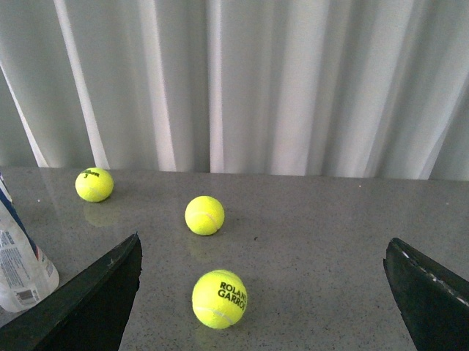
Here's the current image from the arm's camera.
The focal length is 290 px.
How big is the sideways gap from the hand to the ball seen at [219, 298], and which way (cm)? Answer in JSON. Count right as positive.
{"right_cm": -2.6}

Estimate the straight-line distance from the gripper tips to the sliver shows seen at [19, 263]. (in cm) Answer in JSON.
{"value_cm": 35.4}

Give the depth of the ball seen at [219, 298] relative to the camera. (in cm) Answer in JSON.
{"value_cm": 32.9}

